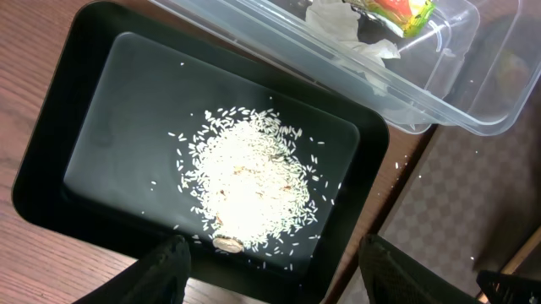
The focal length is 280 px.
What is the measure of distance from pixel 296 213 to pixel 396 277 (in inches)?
8.14

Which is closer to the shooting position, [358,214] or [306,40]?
[306,40]

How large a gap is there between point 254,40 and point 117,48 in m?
0.126

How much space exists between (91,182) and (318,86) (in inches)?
9.09

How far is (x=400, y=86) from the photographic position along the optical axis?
0.169 metres

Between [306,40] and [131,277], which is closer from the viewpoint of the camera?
[131,277]

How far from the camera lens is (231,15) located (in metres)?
0.223

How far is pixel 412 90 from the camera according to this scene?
0.170m

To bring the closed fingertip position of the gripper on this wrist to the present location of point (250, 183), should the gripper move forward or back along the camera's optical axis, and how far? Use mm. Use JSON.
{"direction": "forward", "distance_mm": 167}

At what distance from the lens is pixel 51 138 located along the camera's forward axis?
9.00 inches

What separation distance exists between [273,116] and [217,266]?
150mm

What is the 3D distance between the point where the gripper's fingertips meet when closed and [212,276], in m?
0.170

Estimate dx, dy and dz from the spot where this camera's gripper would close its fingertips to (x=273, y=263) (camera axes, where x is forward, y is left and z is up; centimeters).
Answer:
(17.8, -0.2, -7.8)

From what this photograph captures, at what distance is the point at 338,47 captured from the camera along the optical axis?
16.3 centimetres

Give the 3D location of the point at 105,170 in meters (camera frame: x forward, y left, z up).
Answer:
(0.255, 0.157, -0.017)

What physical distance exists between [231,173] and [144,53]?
136mm

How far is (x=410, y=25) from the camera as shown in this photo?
9.82 inches

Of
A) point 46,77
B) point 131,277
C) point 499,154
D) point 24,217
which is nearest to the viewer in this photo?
point 131,277

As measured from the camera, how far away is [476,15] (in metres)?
0.266

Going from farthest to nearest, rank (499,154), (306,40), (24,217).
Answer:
(499,154) > (24,217) > (306,40)

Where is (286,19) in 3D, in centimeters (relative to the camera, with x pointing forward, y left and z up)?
(15.6, -0.8, 7.6)

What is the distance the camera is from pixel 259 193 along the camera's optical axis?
264mm

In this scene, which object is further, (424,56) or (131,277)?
(424,56)

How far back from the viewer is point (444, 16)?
0.267 meters

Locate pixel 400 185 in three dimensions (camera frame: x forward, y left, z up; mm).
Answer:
(280, -130, -34)

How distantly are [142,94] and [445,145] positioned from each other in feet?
0.990

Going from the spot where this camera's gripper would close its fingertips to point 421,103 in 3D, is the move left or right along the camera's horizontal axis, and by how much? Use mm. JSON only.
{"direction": "right", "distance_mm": 96}
